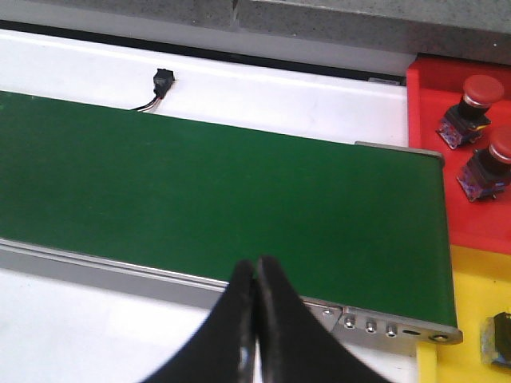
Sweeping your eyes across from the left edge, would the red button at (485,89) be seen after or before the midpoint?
After
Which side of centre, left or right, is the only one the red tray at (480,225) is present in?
Right
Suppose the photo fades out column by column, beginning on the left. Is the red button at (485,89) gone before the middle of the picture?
No
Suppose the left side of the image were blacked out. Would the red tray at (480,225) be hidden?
No
